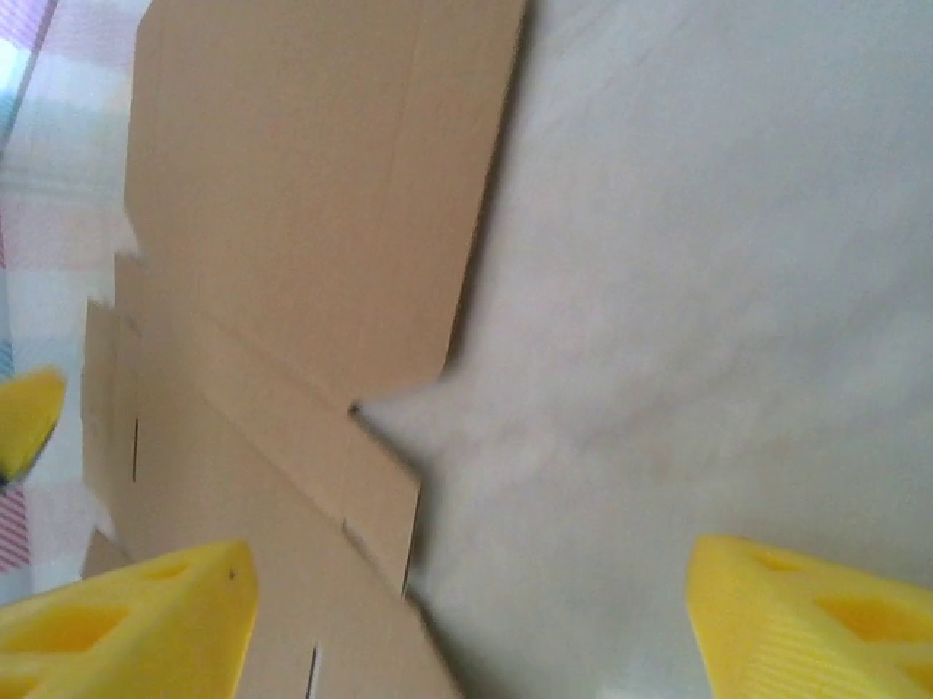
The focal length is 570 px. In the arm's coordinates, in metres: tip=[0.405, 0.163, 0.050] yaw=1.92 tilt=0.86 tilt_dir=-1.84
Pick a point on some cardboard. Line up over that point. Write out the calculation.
Cardboard: pixel (312, 137)
Going straight down, the gripper lands at: (596, 515)
Error right in the picture ≈ -0.104 m
Error up in the picture ≈ 0.107 m
Picture right, in the arm's axes = (cos(yaw), sin(yaw)) = (cos(1.92), sin(1.92)) = (-0.342, 0.940)
Picture up, in the arm's axes = (-sin(yaw), cos(yaw)) = (-0.940, -0.342)
Move = error right * picture right + error up * picture up = -0.104 * (-0.342, 0.940) + 0.107 * (-0.940, -0.342) = (-0.065, -0.134) m
Goal = tip + move = (0.405, 0.163) + (-0.065, -0.134) = (0.340, 0.029) m
Distance to move = sqrt((-0.065)^2 + (-0.134)^2) = 0.149 m
Lined up to begin with (within 0.02 m)? 0.149 >= 0.02, so no
